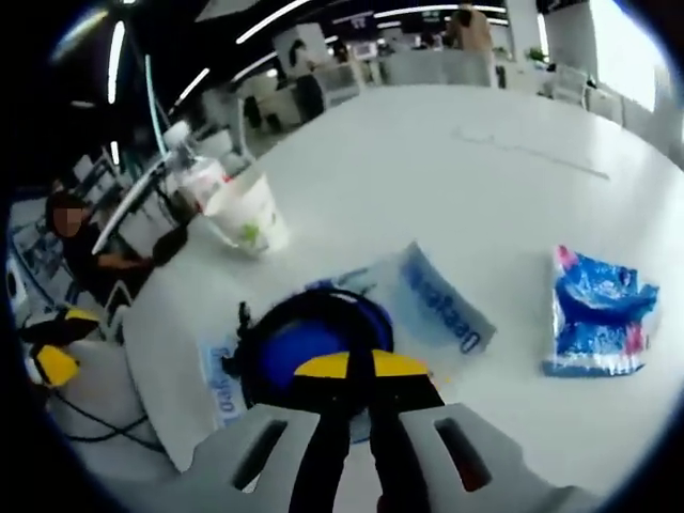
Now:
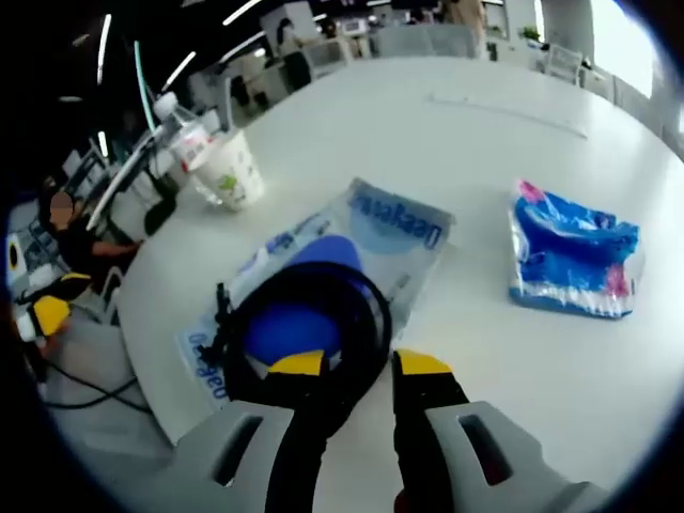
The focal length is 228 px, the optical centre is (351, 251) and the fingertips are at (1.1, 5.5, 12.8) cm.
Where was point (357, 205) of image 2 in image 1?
[407, 277]
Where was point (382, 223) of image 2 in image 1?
[426, 307]
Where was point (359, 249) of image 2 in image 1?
[397, 324]
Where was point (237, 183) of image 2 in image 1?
[259, 232]
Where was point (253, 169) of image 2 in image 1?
[276, 216]
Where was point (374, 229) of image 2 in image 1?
[417, 307]
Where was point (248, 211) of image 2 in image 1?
[270, 259]
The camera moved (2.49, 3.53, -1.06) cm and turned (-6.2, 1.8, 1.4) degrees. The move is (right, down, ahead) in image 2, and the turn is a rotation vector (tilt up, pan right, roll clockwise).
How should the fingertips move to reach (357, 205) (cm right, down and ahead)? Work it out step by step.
Same point in image 1: (407, 277)
Lens distortion: small
Without the rotation = (407, 277) rotated by (6.2, -1.8, -1.4) degrees = (399, 251)
Parallax in y = 251 − 205 = 46 px
Pixels from centre = 251 − 251 = 0 px
Depth = (focal length × move down − pixels from centre × move ahead) / parallax = (228 × 3.53 − 0 × (-1.06)) / 46 = (804.84 − 0) / 46 = 804.84 / 46 = 17.5 cm
Right of the camera = (x − centre x) × depth / focal length = (357 − 351) × 17.5 / 228 = 0.5 cm
Down from the camera = (y − centre y) × depth / focal length = (205 − 251) × 17.5 / 228 = -3.5 cm
From the fingertips = (right, down, depth) − fingertips = (0.5, -3.5, 17.5) − (1.1, 5.5, 12.8) = (-0.6, -9.0, 4.7) cm
Is that point where the fingertips would close? no
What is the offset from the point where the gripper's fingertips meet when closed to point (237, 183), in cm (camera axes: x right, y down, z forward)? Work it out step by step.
Same point in image 1: (259, 232)
Lens distortion: too large to triangulate
Depth ≈ 21.5 cm
Right of the camera ≈ -12.3 cm
Down from the camera ≈ -7.3 cm
From the fingertips = (right, down, depth) − fingertips = (-12.3, -7.3, 21.5) − (1.1, 5.5, 12.8) = (-13.4, -12.8, 8.7) cm
Is that point where the fingertips would close? no
